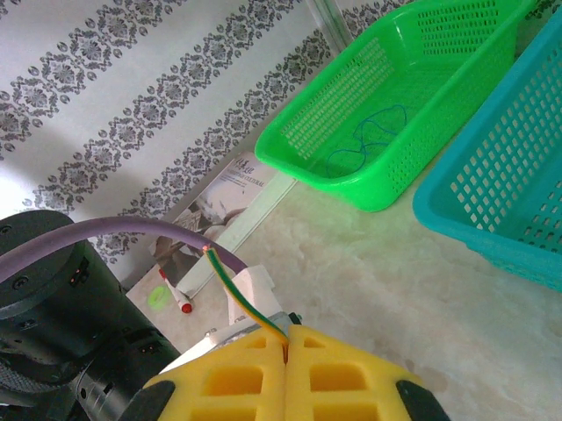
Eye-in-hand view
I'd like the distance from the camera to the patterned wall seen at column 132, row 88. 62.2 centimeters
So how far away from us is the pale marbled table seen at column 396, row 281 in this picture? 37.0 centimeters
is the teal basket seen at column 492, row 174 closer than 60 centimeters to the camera yes
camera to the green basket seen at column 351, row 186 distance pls 37.4 centimeters
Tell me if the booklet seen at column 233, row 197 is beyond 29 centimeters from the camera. yes
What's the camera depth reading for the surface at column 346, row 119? 60.7 centimeters
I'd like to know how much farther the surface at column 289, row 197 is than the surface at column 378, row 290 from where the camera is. 20.5 centimeters
